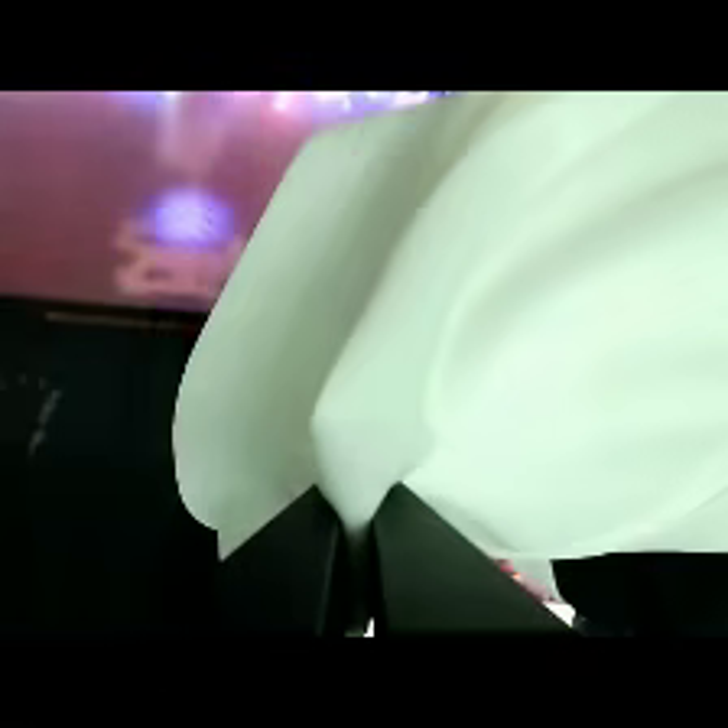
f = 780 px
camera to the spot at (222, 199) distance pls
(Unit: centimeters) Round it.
30 cm
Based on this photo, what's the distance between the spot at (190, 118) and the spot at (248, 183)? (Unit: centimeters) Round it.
3 cm
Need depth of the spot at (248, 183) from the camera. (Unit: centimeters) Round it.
30 cm
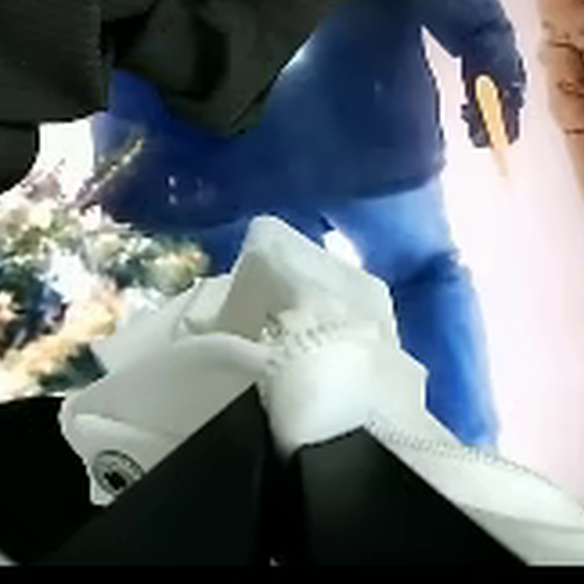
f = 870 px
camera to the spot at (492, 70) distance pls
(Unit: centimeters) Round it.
65 cm
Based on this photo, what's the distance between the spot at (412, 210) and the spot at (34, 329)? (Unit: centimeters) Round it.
27 cm
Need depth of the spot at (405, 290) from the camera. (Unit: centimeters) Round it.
60 cm
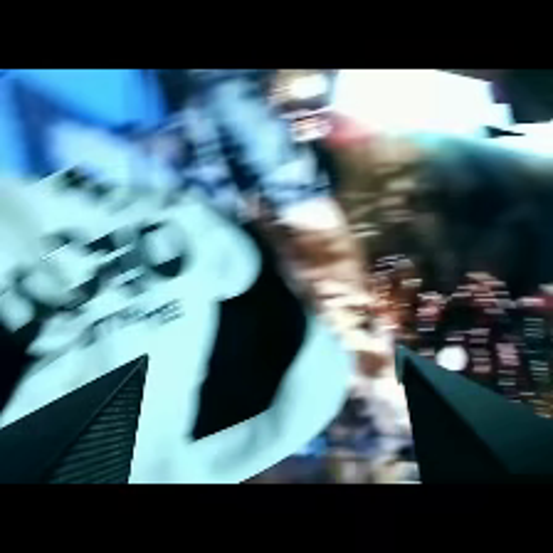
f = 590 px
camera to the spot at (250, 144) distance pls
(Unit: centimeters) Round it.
36 cm
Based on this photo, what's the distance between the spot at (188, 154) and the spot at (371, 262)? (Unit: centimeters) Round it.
13 cm
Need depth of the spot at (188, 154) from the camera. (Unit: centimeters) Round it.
36 cm
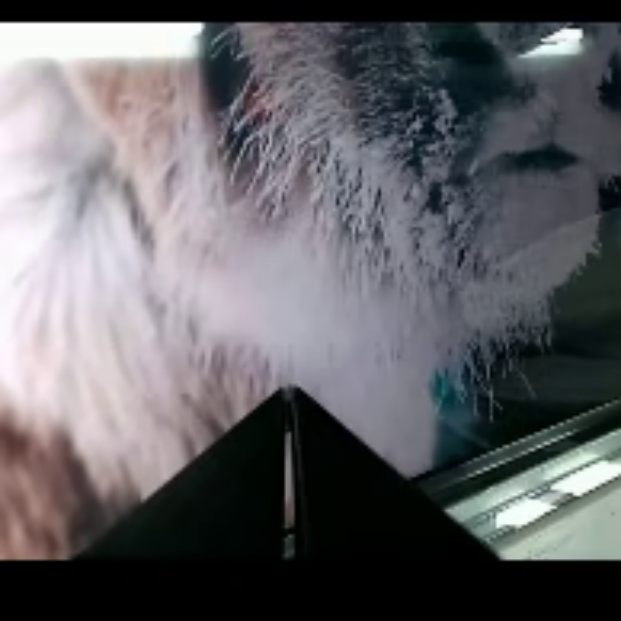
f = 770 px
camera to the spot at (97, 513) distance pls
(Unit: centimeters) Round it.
39 cm
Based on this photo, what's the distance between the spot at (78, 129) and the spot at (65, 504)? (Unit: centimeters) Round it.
19 cm
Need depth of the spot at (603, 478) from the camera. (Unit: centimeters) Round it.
62 cm
